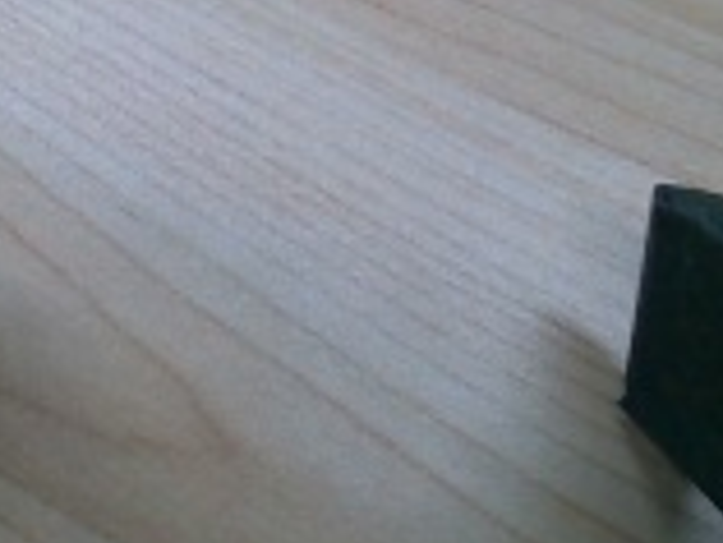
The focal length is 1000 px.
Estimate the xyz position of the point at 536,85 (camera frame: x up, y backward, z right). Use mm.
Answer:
(23, -129, 21)

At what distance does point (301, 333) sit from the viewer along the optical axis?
0.110 metres

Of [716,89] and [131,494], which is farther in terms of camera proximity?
[716,89]

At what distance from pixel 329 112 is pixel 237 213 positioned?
0.018 metres

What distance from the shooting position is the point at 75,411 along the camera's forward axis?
102 mm

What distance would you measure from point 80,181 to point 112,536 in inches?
1.59

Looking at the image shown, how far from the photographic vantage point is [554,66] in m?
0.130

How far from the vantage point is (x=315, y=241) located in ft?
0.377

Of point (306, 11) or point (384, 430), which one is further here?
point (306, 11)

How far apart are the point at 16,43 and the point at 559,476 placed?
81mm

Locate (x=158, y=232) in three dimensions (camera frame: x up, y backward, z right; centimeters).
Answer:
(0.4, -11.2, -2.3)

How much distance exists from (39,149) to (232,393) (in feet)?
0.123

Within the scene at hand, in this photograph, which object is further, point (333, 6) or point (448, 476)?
point (333, 6)

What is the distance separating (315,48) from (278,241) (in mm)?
28

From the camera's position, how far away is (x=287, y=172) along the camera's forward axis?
11.8 cm

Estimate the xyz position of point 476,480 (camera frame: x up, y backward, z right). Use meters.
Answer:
(-0.021, -0.107, 0.011)

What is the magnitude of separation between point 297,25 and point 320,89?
0.010 m

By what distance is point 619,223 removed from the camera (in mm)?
122

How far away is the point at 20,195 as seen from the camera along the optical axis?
111 millimetres

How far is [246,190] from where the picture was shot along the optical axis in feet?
0.381

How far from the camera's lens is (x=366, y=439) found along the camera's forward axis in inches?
4.20
